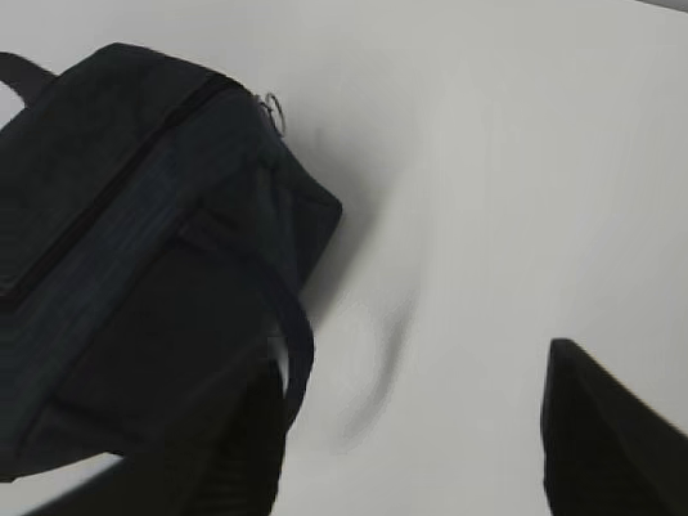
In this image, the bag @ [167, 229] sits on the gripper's left.
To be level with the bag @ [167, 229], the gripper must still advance 178 mm.
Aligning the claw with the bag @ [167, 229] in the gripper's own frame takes 109 mm left and 40 mm down.
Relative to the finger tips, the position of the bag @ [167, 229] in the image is higher.
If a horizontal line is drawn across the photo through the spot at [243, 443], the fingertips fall above it.
